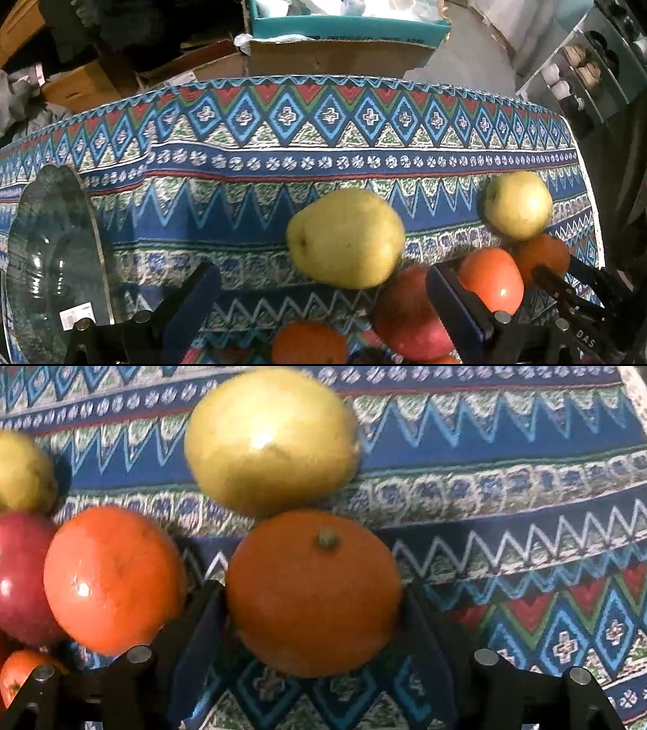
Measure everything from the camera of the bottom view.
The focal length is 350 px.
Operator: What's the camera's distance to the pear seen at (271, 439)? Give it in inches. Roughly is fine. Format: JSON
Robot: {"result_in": 5}
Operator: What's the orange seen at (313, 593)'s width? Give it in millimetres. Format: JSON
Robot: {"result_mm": 53}
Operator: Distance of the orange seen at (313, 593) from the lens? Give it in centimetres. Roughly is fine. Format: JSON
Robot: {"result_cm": 9}
